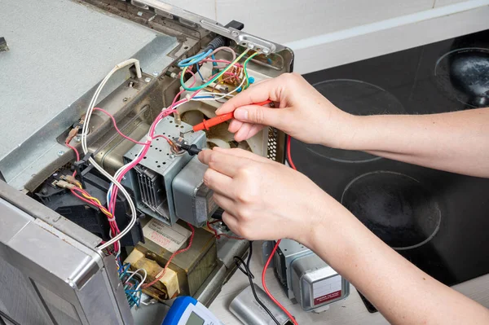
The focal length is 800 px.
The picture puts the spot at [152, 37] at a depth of 1219 mm.
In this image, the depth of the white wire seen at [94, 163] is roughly 1089 mm.
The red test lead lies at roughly 1147 mm from the camera.
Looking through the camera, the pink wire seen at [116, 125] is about 1148 mm away.
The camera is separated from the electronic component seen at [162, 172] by 1094 mm.
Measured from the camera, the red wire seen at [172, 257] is 1237 mm away.
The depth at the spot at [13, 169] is 1075 mm.
